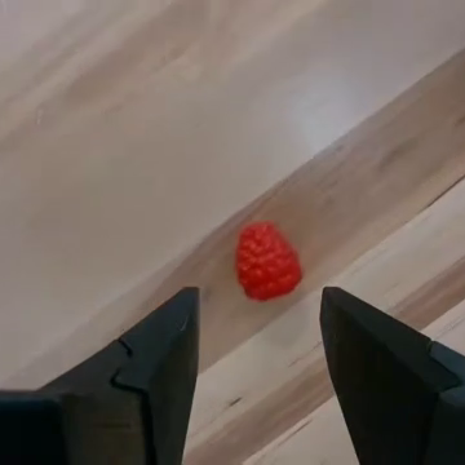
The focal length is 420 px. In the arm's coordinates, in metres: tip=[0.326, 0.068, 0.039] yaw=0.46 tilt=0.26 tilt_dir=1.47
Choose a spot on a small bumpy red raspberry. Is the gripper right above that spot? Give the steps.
Small bumpy red raspberry: at (269, 270)
Where the gripper would land: (244, 277)
Error right in the image ~ 0.009 m
Error up in the image ~ 0.002 m
Image right, in the arm's axes = (cos(yaw), sin(yaw)) = (cos(0.46), sin(0.46)) = (0.896, 0.444)
Image up, in the arm's axes = (-sin(yaw), cos(yaw)) = (-0.444, 0.896)
Move = error right * image right + error up * image up = 0.009 * (0.896, 0.444) + 0.002 * (-0.444, 0.896) = (0.007, 0.006) m
Goal = tip + move = (0.326, 0.068) + (0.007, 0.006) = (0.333, 0.074) m
Distance to move = sqrt(0.007**2 + 0.006**2) = 0.009 m
Lined up (within 0.02 m)? 0.009 < 0.02, so yes
